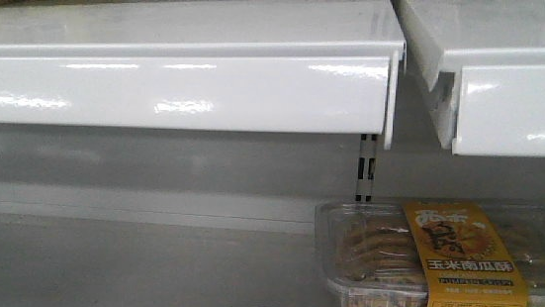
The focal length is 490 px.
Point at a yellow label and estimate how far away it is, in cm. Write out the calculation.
Position in the image: (478, 289)
Edge pixels: (427, 282), (520, 275)
Size in the image = sqrt((520 - 427)**2 + (282 - 275)**2) = 93 px
Physical size ~ 7.5 cm
Distance from the camera = focal length * physical size / size in the image = 490 * 7.5 / 93 = 39.5 cm
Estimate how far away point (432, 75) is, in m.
0.18
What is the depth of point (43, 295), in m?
0.56
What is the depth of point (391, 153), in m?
0.57
